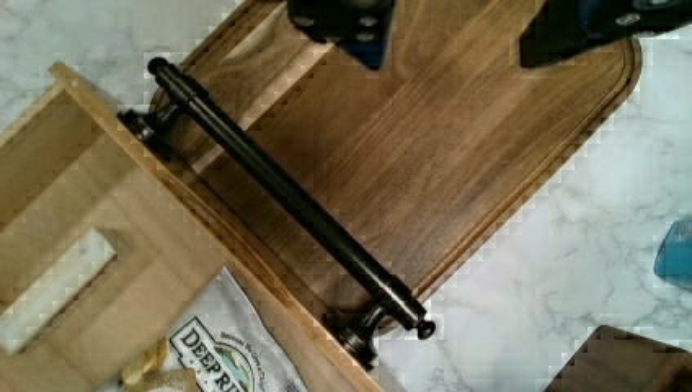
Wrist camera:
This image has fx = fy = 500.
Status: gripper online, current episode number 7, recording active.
**Question:** Estimate depth: the surface at (325, 51).
**Answer:** 47.2 cm

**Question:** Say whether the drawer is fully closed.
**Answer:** No, it isn't.

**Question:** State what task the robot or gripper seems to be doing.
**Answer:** It seems to be opening or closing a wooden drawer, or handling the items in it.

**Question:** i need the depth for the darker brown board at (456, 139)
**Answer:** 45.6 cm

**Question:** Measured from the camera, is the long dark metal handle at (286, 191) farther than the surface at (501, 149)? Yes or no?
**Answer:** No

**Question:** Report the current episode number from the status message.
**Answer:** The current episode number is 7.

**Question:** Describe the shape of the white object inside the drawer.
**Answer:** It is a long rectangular block.

